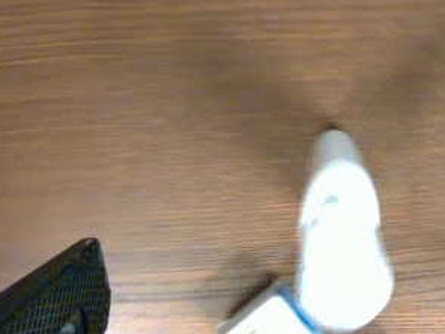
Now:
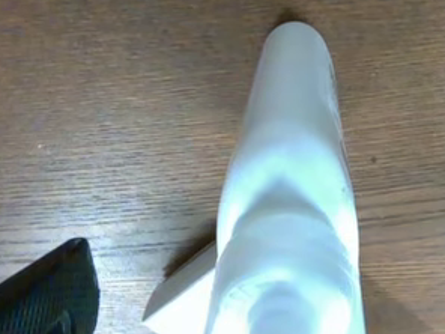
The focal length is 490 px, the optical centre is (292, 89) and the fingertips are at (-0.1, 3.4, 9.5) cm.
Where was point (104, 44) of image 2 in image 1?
[213, 139]
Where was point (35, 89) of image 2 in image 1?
[161, 167]
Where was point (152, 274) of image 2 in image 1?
[218, 316]
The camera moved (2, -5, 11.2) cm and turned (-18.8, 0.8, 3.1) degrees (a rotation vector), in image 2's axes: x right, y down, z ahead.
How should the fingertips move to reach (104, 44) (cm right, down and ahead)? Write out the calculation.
Match in image 1: (213, 139)
Lens distortion: small
Corrected for the turn = (213, 139) rotated by (18.8, -0.8, -3.1) degrees = (203, -19)
Disparity in x = 203 - 104 = 99 px
Pixels from centre = 203 - 292 = -89 px
Depth = (focal length * move right - pixels from centre * move ahead) / disparity = (490 * 2 - (-89) * 11.2) / 99 = (980 - (-996.8)) / 99 = 1976.8 / 99 = 20.0 cm
Right of the camera = (x - centre x) * depth / focal length = (104 - 292) * 20.0 / 490 = -7.7 cm
Down from the camera = (y - centre y) * depth / focal length = (44 - 89) * 20.0 / 490 = -1.8 cm
Offset = (right, down, depth) - fingertips = (-7.7, -1.8, 20.0) - (-0.1, 3.4, 9.5) = (-7.6, -5.2, 10.5) cm
Between the fingers? no
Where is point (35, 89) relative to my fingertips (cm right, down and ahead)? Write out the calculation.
Match in image 1: (161, 167)
Lens distortion: small
Corrected for the turn = (161, 167) rotated by (18.8, -0.8, -3.1) degrees = (154, 12)
Disparity in x = 154 - 35 = 119 px
Pixels from centre = 154 - 292 = -138 px
Depth = (focal length * move right - pixels from centre * move ahead) / disparity = (490 * 2 - (-138) * 11.2) / 119 = (980 - (-1545.6)) / 119 = 2525.6 / 119 = 21.2 cm
Right of the camera = (x - centre x) * depth / focal length = (35 - 292) * 21.2 / 490 = -11.1 cm
Down from the camera = (y - centre y) * depth / focal length = (89 - 89) * 21.2 / 490 = 0.0 cm
Offset = (right, down, depth) - fingertips = (-11.1, 0.0, 21.2) - (-0.1, 3.4, 9.5) = (-11.0, -3.4, 11.7) cm
Between the fingers? no
